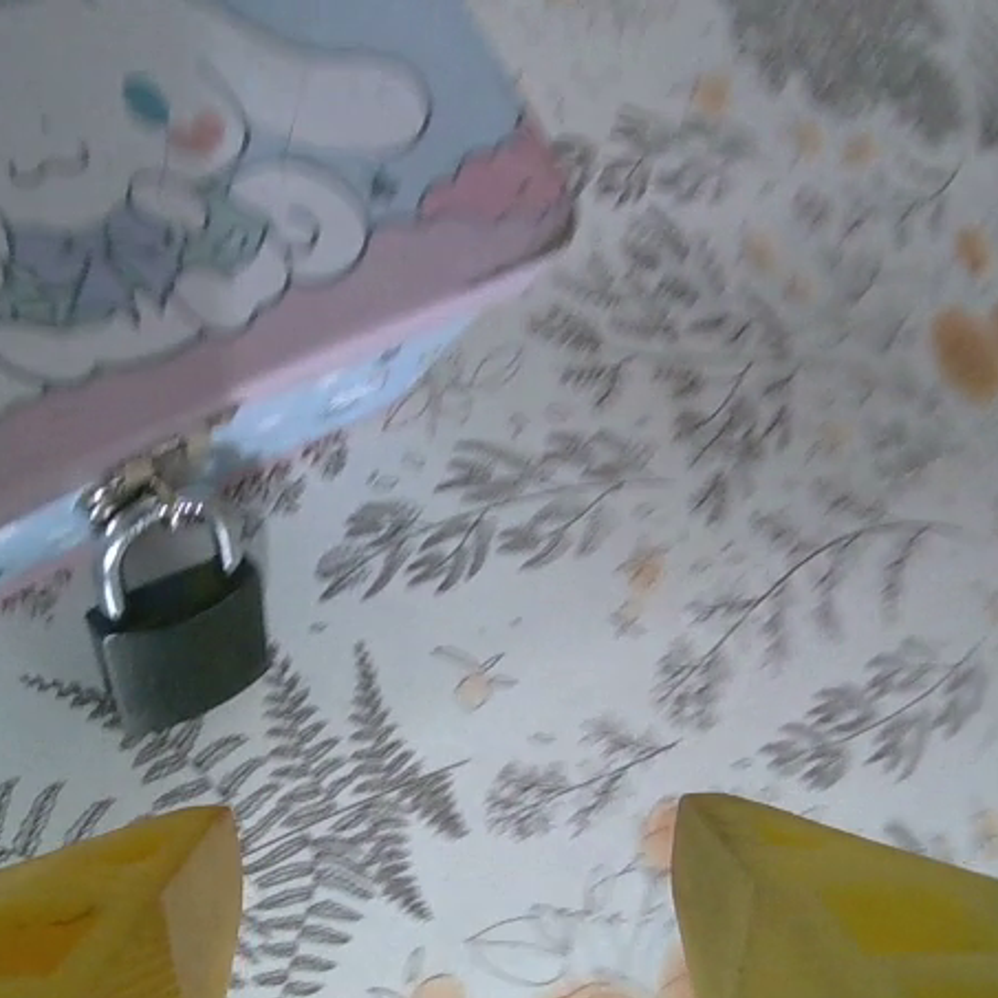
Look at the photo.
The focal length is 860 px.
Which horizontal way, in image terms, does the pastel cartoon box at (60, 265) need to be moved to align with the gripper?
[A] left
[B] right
B
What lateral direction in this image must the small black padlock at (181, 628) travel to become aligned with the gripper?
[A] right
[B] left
A
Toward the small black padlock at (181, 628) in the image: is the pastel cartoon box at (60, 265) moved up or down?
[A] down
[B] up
A
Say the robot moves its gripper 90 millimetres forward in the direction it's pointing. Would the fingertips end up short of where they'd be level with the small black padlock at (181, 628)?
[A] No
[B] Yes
A
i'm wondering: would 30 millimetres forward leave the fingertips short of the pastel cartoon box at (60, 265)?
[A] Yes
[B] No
A
